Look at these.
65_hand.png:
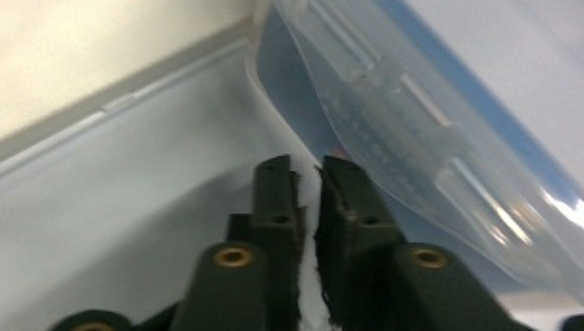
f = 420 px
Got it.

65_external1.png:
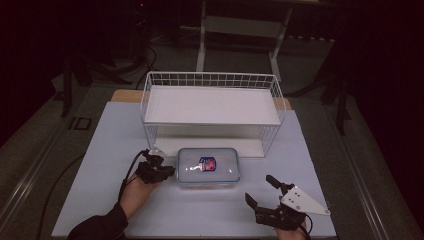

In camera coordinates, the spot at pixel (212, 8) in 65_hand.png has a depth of 5.6 in.
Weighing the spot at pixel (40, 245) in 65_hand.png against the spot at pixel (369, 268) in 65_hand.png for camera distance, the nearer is the spot at pixel (369, 268) in 65_hand.png.
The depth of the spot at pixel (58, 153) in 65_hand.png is 4.8 in.
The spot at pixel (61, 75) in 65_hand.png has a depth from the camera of 4.7 in.
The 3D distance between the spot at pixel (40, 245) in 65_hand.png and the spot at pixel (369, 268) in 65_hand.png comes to 3.6 in.
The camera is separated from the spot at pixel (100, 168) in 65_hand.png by 4.8 in.
